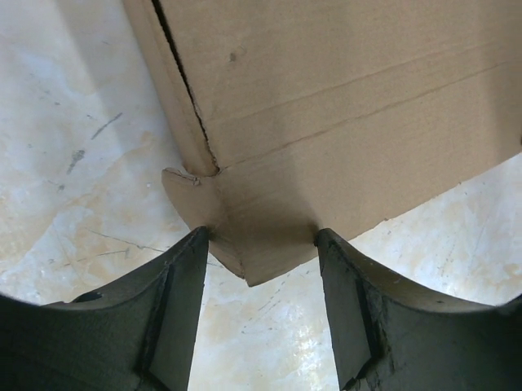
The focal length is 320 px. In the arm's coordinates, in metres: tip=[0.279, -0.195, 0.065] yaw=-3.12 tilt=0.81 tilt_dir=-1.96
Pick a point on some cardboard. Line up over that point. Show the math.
Cardboard: pixel (332, 114)
Going straight down, the gripper lands at: (267, 236)
Offset right in the picture ≈ 0.027 m
Offset up in the picture ≈ 0.055 m
Picture right, in the arm's axes = (cos(yaw), sin(yaw)) = (cos(-3.12), sin(-3.12)) = (-1.000, -0.022)
Picture up, in the arm's axes = (-sin(yaw), cos(yaw)) = (0.022, -1.000)
Move = offset right × picture right + offset up × picture up = 0.027 × (-1.000, -0.022) + 0.055 × (0.022, -1.000) = (-0.026, -0.056) m
Target = tip + move = (0.279, -0.195) + (-0.026, -0.056) = (0.253, -0.251) m
Length of the move = √((-0.026)² + (-0.056)²) = 0.062 m
Lined up before the move (within 0.02 m)? 0.062 ≥ 0.02, so no
